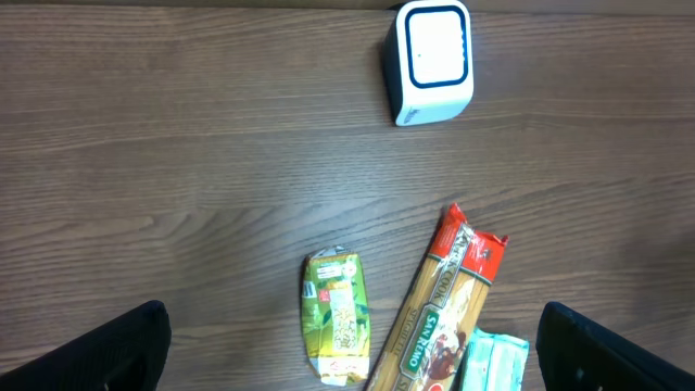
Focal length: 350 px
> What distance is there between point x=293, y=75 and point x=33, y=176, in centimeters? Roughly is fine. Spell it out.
Thirty-one centimetres.
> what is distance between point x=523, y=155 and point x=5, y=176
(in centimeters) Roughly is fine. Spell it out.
Sixty-one centimetres.
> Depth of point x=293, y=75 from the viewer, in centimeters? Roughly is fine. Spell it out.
Forty-four centimetres.
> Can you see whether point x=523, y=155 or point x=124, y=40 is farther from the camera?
Point x=523, y=155.
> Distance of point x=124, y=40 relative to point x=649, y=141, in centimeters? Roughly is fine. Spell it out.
Seventy-three centimetres.
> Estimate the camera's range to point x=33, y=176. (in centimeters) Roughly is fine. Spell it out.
Thirty-seven centimetres.
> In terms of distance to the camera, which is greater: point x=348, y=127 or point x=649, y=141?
Point x=649, y=141.
